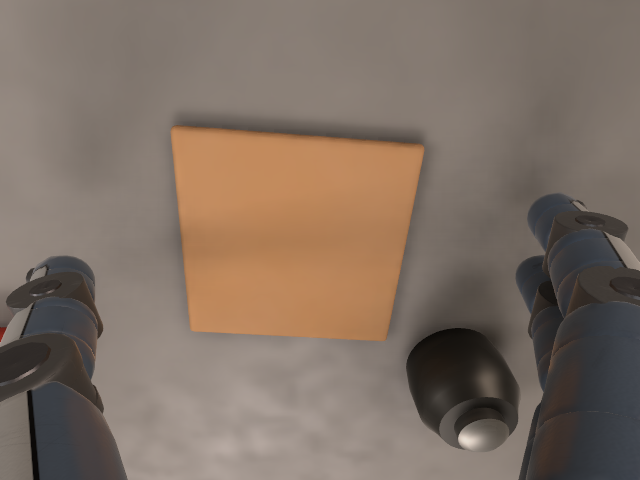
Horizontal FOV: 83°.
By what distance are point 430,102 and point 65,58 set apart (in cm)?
12.3

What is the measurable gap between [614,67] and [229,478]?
0.270 meters

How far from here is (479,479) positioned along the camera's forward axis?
221 millimetres

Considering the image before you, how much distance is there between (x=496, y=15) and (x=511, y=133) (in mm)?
39

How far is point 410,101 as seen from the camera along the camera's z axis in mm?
126

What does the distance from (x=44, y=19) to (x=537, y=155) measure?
0.569 feet

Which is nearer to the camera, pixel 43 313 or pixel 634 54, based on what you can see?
pixel 43 313

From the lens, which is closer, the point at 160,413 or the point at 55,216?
the point at 55,216

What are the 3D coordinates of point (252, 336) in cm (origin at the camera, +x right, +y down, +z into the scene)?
(-3.2, 4.5, 17.0)

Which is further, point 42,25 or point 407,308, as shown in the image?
point 407,308

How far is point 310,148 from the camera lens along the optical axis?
128 millimetres

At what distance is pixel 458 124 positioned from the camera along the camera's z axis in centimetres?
13.0

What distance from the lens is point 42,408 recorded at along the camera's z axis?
63 millimetres

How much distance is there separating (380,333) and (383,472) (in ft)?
0.362

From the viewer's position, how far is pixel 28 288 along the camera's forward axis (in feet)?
0.334

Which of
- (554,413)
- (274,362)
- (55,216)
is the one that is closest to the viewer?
(554,413)

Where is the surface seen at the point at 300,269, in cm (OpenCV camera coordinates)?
(-0.8, 1.2, 14.9)

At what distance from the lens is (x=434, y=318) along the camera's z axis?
167 mm

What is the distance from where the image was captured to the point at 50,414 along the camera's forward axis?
0.203ft

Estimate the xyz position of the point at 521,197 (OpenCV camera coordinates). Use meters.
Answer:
(0.079, -0.017, 0.142)

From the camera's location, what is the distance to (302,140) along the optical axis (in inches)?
4.99

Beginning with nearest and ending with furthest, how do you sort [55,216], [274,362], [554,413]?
[554,413] → [55,216] → [274,362]

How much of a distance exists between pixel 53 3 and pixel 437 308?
17.9cm
